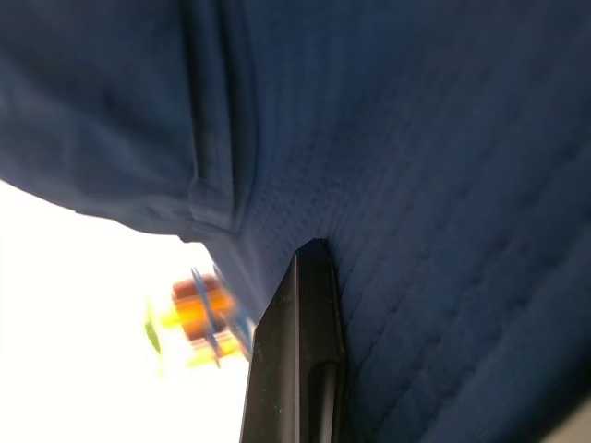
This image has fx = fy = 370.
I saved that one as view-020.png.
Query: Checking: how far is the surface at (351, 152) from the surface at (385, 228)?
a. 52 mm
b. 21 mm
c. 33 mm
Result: b
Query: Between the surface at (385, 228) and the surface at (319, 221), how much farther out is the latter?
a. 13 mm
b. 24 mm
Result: b
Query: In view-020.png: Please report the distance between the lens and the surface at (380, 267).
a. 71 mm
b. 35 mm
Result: a
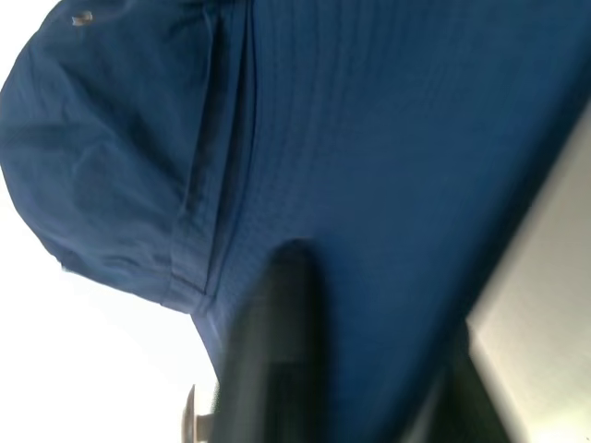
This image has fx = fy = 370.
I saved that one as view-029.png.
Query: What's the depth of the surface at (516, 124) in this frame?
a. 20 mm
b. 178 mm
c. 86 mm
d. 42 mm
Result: c
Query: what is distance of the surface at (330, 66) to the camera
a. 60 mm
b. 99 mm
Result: b
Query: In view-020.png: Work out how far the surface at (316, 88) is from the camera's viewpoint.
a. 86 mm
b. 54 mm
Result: a
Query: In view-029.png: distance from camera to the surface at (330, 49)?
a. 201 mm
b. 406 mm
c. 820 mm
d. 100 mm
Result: d
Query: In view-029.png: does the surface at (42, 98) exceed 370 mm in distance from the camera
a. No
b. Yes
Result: a
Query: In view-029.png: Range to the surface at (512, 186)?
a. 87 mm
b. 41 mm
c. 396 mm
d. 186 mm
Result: a
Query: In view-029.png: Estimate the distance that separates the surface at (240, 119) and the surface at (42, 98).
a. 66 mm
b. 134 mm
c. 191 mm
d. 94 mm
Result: d
